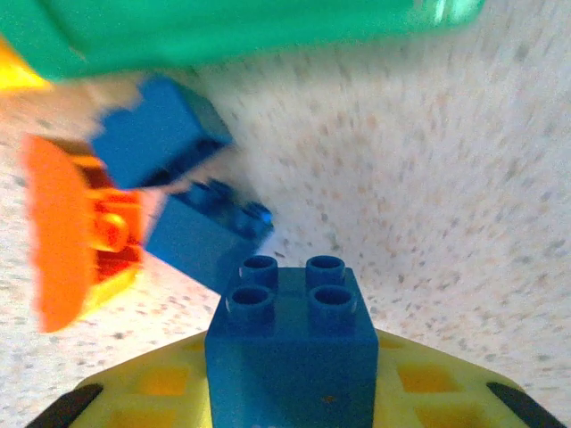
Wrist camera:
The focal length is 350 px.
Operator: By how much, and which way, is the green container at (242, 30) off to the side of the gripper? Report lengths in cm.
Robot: left: 1.3 cm
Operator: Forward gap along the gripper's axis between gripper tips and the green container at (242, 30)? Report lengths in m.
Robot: 0.031 m
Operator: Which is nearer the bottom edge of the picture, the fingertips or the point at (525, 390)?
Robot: the point at (525, 390)
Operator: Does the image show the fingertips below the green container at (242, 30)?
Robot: yes
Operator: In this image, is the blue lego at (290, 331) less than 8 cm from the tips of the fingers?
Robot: yes
